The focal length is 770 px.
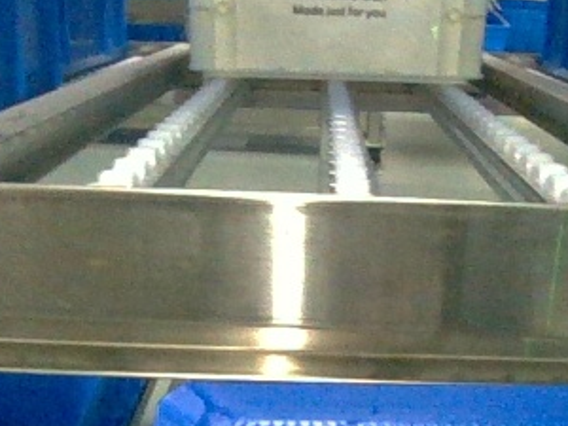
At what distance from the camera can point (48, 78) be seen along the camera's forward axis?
30.75 inches

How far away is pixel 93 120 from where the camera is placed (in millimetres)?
682

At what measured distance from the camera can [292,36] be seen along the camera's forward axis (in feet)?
3.256

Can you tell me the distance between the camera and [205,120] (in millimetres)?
747

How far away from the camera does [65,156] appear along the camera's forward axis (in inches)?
23.87

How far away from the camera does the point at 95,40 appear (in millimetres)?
1082

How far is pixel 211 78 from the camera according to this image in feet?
3.318

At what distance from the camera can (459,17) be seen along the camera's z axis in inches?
38.40

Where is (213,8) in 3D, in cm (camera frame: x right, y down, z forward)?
(-8.7, -25.0, 98.2)

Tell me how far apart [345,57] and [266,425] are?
959 mm

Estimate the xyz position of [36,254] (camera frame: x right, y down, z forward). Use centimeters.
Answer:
(-11.6, 2.0, 36.5)

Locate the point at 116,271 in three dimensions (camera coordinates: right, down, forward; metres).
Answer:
(-0.079, 0.029, 0.366)

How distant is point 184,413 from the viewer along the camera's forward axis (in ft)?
0.218
